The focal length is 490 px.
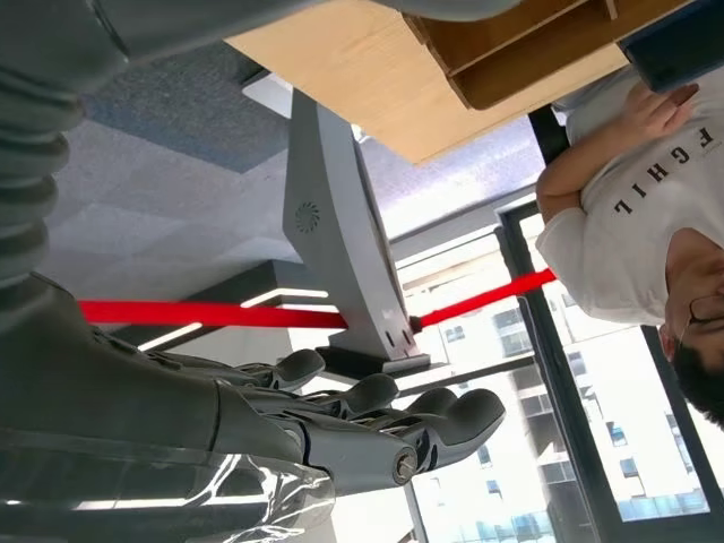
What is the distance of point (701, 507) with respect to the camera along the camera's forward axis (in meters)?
2.907

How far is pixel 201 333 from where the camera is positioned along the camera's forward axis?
3688mm

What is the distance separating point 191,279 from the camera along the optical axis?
3466mm

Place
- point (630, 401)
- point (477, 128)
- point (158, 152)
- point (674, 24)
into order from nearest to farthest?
point (674, 24) → point (477, 128) → point (158, 152) → point (630, 401)

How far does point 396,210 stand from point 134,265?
5.347 feet

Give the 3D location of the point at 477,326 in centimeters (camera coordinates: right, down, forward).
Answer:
(89.2, 42.2, 371.0)

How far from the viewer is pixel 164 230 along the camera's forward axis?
256.3 centimetres

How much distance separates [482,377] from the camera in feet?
11.956

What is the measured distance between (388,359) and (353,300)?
7.46 inches

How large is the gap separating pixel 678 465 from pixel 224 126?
10.795 ft

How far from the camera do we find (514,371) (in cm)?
354.2

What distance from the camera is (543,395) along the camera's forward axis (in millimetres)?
3425

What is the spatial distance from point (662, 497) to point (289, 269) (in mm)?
2880

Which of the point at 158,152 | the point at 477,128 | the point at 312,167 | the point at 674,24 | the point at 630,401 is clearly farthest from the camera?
the point at 630,401

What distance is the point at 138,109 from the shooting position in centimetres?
160.6

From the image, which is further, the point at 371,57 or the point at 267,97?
the point at 267,97

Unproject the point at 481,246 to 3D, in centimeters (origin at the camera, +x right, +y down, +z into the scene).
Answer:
(91.2, -19.3, 369.4)

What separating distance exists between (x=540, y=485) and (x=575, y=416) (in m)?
0.570

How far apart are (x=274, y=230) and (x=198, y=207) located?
2.029 ft

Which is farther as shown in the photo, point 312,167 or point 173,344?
point 173,344

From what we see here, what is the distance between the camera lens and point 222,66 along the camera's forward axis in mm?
1505

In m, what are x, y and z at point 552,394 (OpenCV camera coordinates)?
(1.315, 0.847, 3.302)
